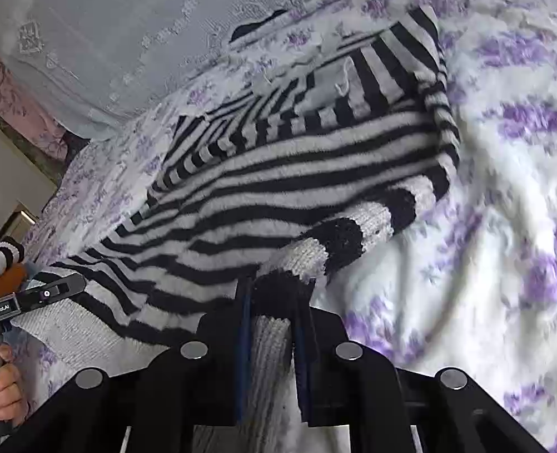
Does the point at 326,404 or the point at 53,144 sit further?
the point at 53,144

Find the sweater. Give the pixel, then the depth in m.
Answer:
(269, 176), 0.275 m

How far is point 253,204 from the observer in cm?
26.1

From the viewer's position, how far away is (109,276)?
1.039 feet

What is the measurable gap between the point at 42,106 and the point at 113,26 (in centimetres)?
59.1

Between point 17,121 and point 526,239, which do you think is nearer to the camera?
point 526,239

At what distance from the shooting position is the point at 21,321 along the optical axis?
0.236 meters

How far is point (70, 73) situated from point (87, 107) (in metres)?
0.157

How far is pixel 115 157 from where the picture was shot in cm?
82.6

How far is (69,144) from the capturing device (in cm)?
142.8

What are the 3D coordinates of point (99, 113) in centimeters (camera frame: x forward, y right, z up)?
(107.0, -64.8, 39.7)

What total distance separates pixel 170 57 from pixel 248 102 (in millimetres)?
541

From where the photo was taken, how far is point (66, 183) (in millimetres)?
1123

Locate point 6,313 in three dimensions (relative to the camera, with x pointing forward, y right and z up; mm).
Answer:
(213, -225, -78)

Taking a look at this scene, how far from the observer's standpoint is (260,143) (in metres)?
0.315

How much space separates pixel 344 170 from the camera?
0.230 m

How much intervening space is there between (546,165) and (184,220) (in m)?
0.294

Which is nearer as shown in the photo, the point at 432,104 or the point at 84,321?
the point at 432,104
